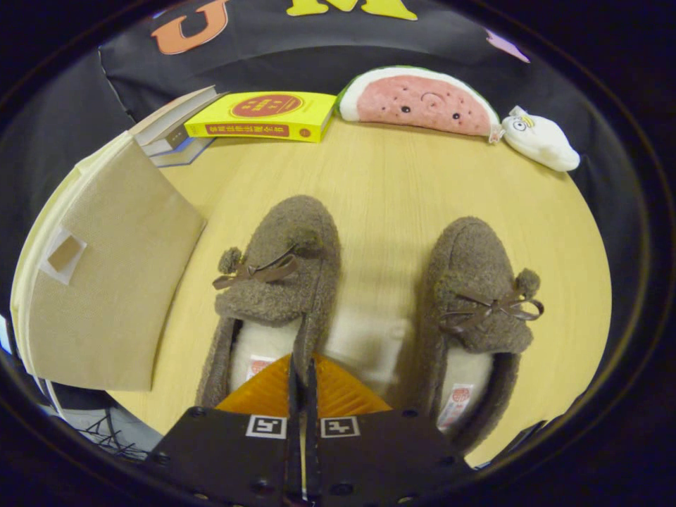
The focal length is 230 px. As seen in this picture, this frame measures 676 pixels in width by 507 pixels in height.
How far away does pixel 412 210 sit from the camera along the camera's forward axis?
0.806ft

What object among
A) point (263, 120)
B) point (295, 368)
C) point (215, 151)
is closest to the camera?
point (295, 368)

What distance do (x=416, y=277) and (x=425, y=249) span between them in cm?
3.6

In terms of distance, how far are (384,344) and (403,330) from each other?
2.1cm

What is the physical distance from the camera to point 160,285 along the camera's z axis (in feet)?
0.585

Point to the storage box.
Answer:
(101, 295)

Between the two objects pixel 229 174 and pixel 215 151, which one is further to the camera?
pixel 215 151

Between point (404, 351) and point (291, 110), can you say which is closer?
point (404, 351)

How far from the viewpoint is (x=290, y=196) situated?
259 millimetres

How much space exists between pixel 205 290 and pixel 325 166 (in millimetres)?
233

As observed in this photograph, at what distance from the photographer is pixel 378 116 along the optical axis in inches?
12.54

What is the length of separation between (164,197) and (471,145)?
49.9cm

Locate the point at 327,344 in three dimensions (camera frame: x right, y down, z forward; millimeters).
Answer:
(-7, 84, 170)

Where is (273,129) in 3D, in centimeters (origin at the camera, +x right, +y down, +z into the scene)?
(-9.7, -22.9, 30.3)

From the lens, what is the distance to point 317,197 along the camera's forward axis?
257 millimetres

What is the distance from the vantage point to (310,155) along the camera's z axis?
30.5 cm

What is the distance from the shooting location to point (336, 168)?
0.939ft

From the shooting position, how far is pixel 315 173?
0.281 meters
